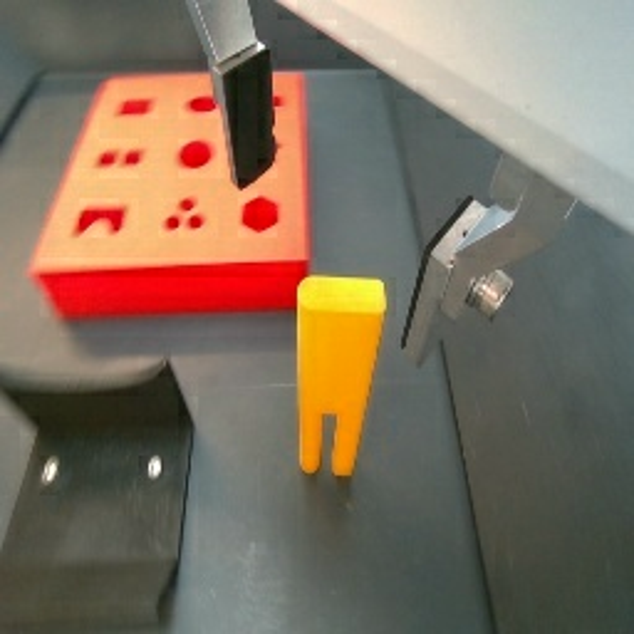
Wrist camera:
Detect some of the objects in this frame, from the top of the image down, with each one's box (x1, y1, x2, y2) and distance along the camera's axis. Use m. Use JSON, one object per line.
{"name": "red shape sorting block", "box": [32, 74, 310, 317], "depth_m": 0.342}
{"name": "yellow two-pronged peg", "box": [297, 275, 386, 476], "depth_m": 0.174}
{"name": "black metal bracket", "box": [0, 362, 193, 624], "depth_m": 0.267}

